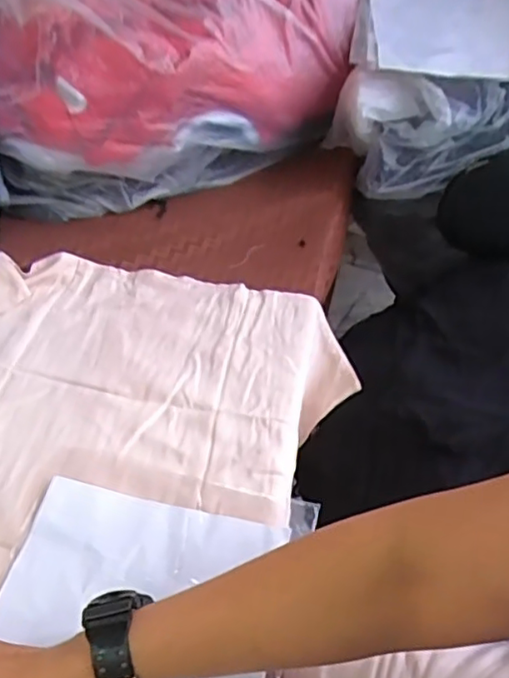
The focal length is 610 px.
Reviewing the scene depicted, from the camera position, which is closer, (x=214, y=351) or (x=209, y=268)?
(x=214, y=351)

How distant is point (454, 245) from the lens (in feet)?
2.513

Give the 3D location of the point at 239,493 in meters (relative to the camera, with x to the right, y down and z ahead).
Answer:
(-0.013, 0.130, 0.500)

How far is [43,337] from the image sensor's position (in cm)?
63.6

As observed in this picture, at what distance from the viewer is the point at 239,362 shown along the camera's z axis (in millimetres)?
604

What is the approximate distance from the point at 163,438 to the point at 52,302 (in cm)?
23.2

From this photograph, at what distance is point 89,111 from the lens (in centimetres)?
62.8

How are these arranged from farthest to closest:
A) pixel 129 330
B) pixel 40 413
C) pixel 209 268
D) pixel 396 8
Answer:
pixel 396 8, pixel 209 268, pixel 129 330, pixel 40 413

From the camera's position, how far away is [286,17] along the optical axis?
0.723 meters

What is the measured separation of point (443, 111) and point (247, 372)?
14.35 inches

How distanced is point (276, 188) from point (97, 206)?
8.74 inches

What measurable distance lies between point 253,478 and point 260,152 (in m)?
0.435

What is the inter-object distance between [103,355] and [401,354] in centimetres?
30.9

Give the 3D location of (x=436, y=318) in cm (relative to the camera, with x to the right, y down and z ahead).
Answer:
(19.2, -1.9, 66.8)

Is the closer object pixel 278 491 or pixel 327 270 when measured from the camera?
pixel 278 491

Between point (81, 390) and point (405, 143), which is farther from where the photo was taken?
point (405, 143)

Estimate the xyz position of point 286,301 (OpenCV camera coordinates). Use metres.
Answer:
(0.034, -0.038, 0.665)

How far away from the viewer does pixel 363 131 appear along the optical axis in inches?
29.07

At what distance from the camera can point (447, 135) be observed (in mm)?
732

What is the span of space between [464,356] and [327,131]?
1.264ft

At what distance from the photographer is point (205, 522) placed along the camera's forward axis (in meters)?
0.485

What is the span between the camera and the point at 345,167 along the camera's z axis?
2.747 feet

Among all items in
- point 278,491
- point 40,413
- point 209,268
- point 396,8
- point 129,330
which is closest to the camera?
point 278,491
